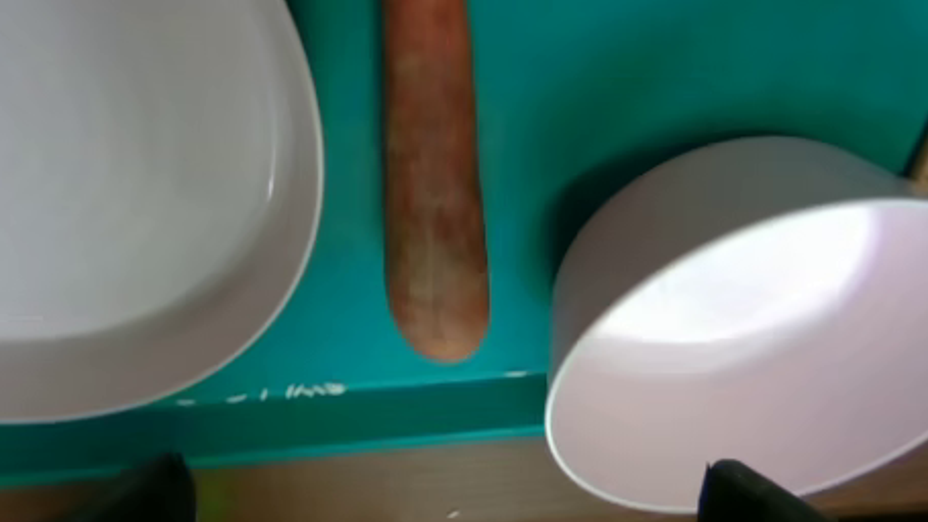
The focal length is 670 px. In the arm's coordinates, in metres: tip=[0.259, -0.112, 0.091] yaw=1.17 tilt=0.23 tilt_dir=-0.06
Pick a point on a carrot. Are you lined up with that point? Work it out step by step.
Carrot: at (435, 247)
Where the gripper would land: (422, 207)
Error right in the picture ≈ 0.002 m
Error up in the picture ≈ -0.011 m
Picture right, in the arm's axes = (cos(yaw), sin(yaw)) = (cos(1.17), sin(1.17)) = (0.390, 0.921)
Picture up, in the arm's axes = (-sin(yaw), cos(yaw)) = (-0.921, 0.390)
Move = error right × picture right + error up × picture up = 0.002 × (0.390, 0.921) + (-0.011) × (-0.921, 0.390) = (0.011, -0.002) m
Goal = tip + move = (0.259, -0.112) + (0.011, -0.002) = (0.270, -0.114) m
Length of the move = √(0.011² + (-0.002)²) = 0.011 m
Lined up (within 0.02 m)? 0.011 < 0.02, so yes
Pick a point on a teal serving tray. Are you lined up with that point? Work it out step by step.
Teal serving tray: at (702, 13)
Where the gripper would land: (422, 207)
Error right in the picture ≈ 0.066 m
Error up in the picture ≈ 0.034 m
Picture right, in the arm's axes = (cos(yaw), sin(yaw)) = (cos(1.17), sin(1.17)) = (0.390, 0.921)
Picture up, in the arm's axes = (-sin(yaw), cos(yaw)) = (-0.921, 0.390)
Move = error right × picture right + error up × picture up = 0.066 × (0.390, 0.921) + 0.034 × (-0.921, 0.390) = (-0.006, 0.074) m
Goal = tip + move = (0.259, -0.112) + (-0.006, 0.074) = (0.253, -0.038) m
Length of the move = √((-0.006)² + 0.074²) = 0.074 m
Lined up (within 0.02 m)? 0.074 ≥ 0.02, so no
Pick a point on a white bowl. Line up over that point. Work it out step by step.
White bowl: at (798, 302)
Where the gripper would land: (422, 207)
Error right in the picture ≈ 0.121 m
Error up in the picture ≈ -0.060 m
Picture right, in the arm's axes = (cos(yaw), sin(yaw)) = (cos(1.17), sin(1.17)) = (0.390, 0.921)
Picture up, in the arm's axes = (-sin(yaw), cos(yaw)) = (-0.921, 0.390)
Move = error right × picture right + error up × picture up = 0.121 × (0.390, 0.921) + (-0.060) × (-0.921, 0.390) = (0.102, 0.088) m
Goal = tip + move = (0.259, -0.112) + (0.102, 0.088) = (0.361, -0.024) m
Length of the move = √(0.102² + 0.088²) = 0.135 m
Lined up before moving (within 0.02 m)? 0.135 ≥ 0.02, so no
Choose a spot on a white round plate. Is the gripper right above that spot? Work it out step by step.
White round plate: at (60, 153)
Where the gripper would land: (422, 207)
Error right in the picture ≈ -0.085 m
Error up in the picture ≈ 0.005 m
Picture right, in the arm's axes = (cos(yaw), sin(yaw)) = (cos(1.17), sin(1.17)) = (0.390, 0.921)
Picture up, in the arm's axes = (-sin(yaw), cos(yaw)) = (-0.921, 0.390)
Move = error right × picture right + error up × picture up = -0.085 × (0.390, 0.921) + 0.005 × (-0.921, 0.390) = (-0.038, -0.076) m
Goal = tip + move = (0.259, -0.112) + (-0.038, -0.076) = (0.221, -0.188) m
Length of the move = √((-0.038)² + (-0.076)²) = 0.085 m
Lined up (within 0.02 m)? 0.085 ≥ 0.02, so no
